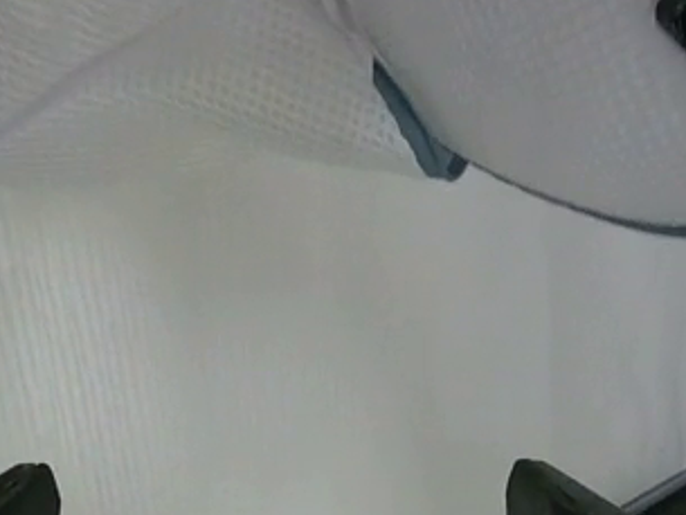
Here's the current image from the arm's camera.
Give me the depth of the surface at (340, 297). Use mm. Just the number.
408
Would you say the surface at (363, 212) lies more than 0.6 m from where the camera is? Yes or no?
no
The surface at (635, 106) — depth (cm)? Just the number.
21.1
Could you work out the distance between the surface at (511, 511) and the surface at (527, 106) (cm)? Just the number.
11.8
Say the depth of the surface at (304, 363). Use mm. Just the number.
397
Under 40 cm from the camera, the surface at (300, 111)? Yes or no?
yes
